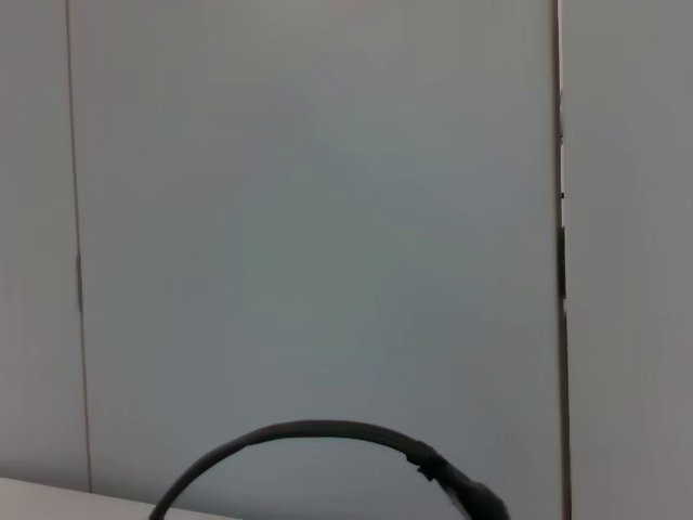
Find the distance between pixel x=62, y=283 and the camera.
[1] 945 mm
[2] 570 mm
[2] 570 mm
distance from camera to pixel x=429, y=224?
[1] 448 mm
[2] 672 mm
[1] 448 mm
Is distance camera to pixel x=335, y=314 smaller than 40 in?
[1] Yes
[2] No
[1] Yes
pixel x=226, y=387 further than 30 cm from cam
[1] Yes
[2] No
[1] Yes
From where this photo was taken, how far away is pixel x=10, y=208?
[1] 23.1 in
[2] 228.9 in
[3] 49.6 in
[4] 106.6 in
[1] 23.1 in
